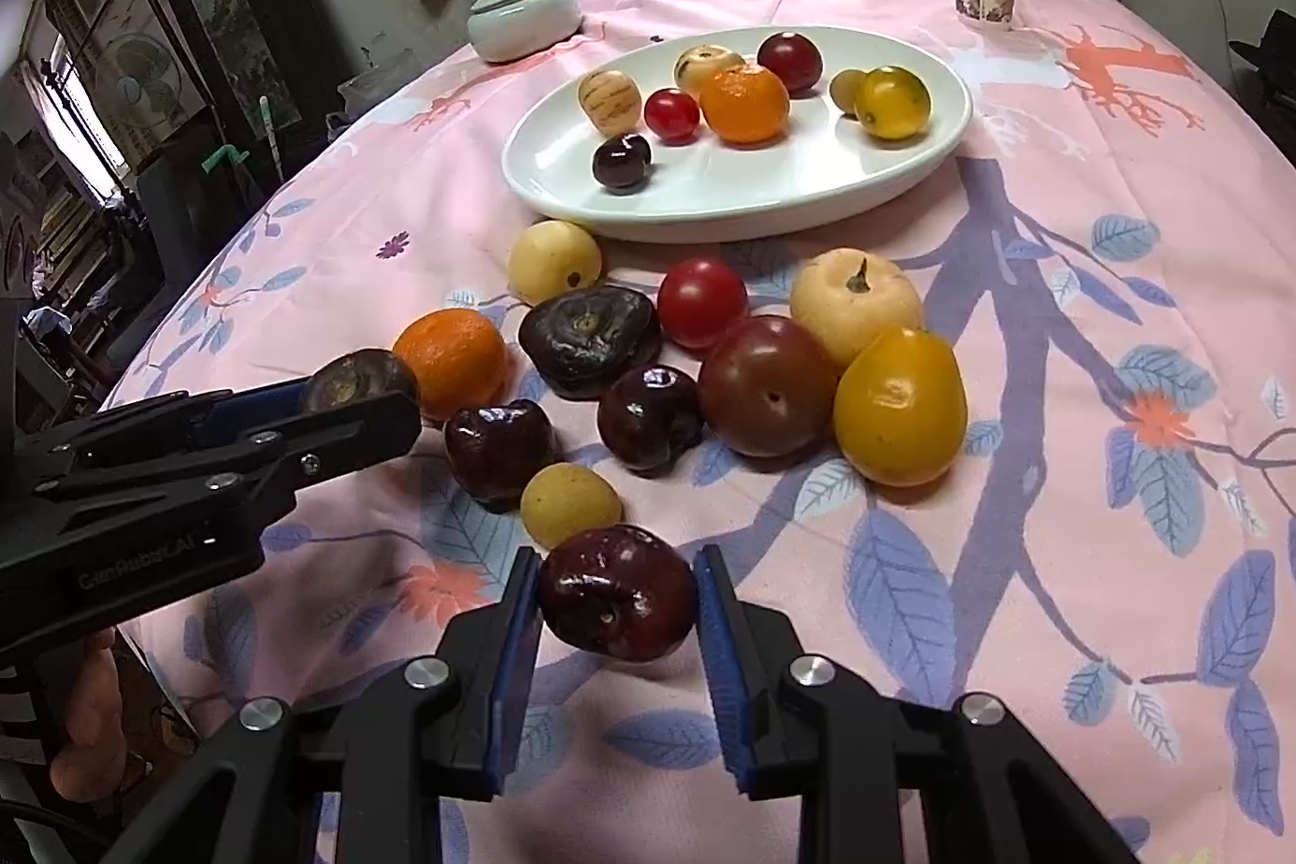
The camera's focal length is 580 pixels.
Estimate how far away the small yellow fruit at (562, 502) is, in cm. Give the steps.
Actual size ≈ 2.7 cm
Opposite edges: (522, 519), (610, 484)
Size in pixels = √((610 - 522)² + (519 - 484)²) = 95 px
Depth = focal length × actual size / size in pixels = 580 × 2.7 / 95 = 16.5 cm
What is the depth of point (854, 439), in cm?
14.0
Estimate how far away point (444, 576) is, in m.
0.17
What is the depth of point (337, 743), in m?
0.06
